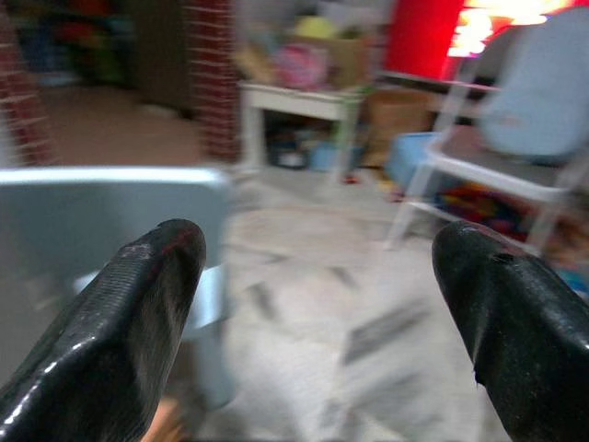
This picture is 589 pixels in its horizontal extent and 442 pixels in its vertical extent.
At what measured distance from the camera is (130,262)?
68 mm

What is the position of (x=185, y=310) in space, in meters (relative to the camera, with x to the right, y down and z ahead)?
(-0.027, 0.021, 0.091)

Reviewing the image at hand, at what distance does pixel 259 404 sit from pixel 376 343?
14.31 inches

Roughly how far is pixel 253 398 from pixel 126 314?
95.4 centimetres

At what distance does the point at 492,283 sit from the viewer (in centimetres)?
7.3

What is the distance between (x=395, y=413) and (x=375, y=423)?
57 mm

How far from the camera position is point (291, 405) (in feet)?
2.977

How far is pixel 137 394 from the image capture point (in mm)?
66

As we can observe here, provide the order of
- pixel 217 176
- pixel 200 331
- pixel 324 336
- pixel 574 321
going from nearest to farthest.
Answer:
pixel 574 321, pixel 217 176, pixel 200 331, pixel 324 336

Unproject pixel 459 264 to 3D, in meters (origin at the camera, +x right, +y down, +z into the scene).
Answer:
(0.037, 0.009, 0.085)

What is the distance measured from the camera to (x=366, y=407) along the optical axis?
0.911m

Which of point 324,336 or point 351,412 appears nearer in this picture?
point 351,412

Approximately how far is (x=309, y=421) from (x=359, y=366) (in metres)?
0.196

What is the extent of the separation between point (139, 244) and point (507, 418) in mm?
80

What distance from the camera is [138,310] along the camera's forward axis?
63 millimetres

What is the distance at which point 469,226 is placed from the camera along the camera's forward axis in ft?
0.308

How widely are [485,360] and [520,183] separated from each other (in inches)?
44.26

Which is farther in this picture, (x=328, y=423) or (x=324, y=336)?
(x=324, y=336)

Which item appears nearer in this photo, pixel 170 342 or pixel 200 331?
pixel 170 342

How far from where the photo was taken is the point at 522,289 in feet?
0.215

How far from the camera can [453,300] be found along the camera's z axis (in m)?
0.088

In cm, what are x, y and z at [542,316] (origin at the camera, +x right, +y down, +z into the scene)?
(4.0, 1.5, 6.1)

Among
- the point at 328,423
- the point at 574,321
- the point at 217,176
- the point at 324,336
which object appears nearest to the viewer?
the point at 574,321
